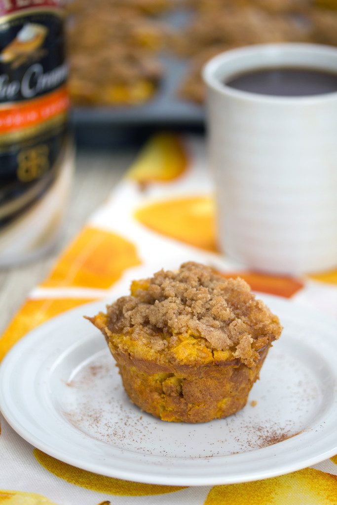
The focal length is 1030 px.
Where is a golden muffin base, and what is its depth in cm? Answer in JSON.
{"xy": [188, 386], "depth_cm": 42.9}
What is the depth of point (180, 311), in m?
0.428
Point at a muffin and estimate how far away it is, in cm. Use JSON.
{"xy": [189, 342], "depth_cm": 41.9}
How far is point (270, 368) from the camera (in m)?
0.475
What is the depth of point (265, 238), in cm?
59.2
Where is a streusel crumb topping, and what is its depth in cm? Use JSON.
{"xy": [195, 311], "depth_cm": 42.7}
